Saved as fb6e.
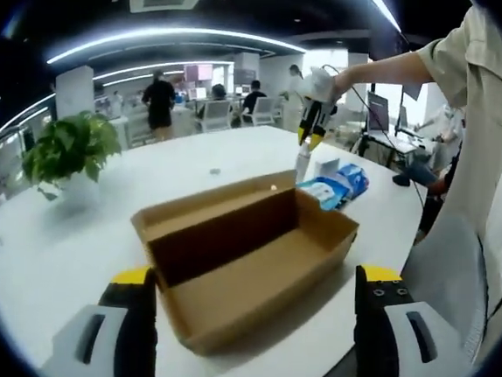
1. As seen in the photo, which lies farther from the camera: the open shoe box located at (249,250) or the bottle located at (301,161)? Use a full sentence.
Of the open shoe box located at (249,250) and the bottle located at (301,161), the one sitting further away is the bottle.
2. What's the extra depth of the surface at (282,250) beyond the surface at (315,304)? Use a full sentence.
Seen from the camera, the surface at (282,250) lies further off than the surface at (315,304) by about 10.0 cm.
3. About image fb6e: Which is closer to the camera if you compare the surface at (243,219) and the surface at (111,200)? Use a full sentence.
Between the surface at (243,219) and the surface at (111,200), the one more in the foreground is the surface at (243,219).
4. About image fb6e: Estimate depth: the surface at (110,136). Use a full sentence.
From the lens, the surface at (110,136) is about 43.7 cm away.
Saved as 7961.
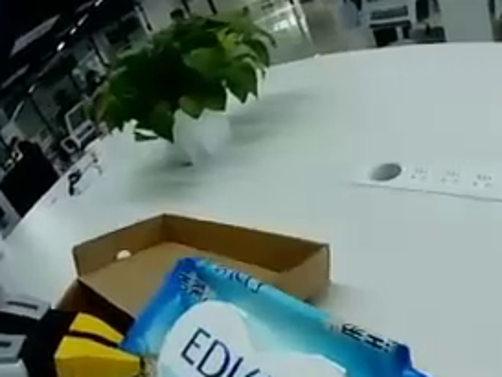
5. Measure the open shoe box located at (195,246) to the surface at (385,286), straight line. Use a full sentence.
The actual distance between the open shoe box located at (195,246) and the surface at (385,286) is close to 26.9 cm.
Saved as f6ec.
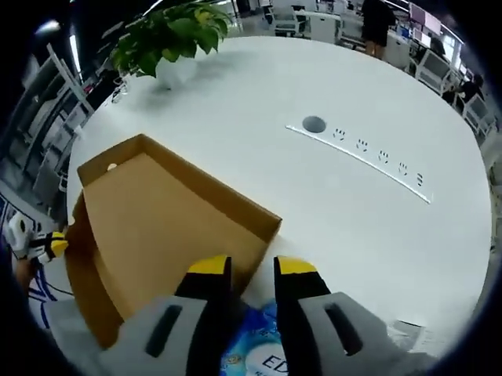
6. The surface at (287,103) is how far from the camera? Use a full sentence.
From the lens, the surface at (287,103) is about 28.4 cm away.
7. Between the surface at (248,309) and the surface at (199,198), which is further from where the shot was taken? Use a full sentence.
Between the surface at (199,198) and the surface at (248,309), the more distant from the lens is the surface at (199,198).
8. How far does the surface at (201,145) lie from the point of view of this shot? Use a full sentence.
Looking through the camera, the surface at (201,145) is about 27.3 cm away.
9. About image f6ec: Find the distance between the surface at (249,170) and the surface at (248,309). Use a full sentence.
The estimated distance from the surface at (248,309) to the surface at (249,170) is 18.0 cm.
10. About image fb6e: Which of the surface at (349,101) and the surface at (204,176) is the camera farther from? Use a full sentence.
Looking at the surface at (349,101) and the surface at (204,176), the one further back is the surface at (349,101).
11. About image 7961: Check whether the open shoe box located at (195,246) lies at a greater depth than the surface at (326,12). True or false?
false
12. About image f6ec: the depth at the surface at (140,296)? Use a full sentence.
From the lens, the surface at (140,296) is about 11.1 cm away.
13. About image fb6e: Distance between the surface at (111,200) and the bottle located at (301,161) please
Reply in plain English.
Straight-line distance, the surface at (111,200) to the bottle located at (301,161): 57.8 cm.
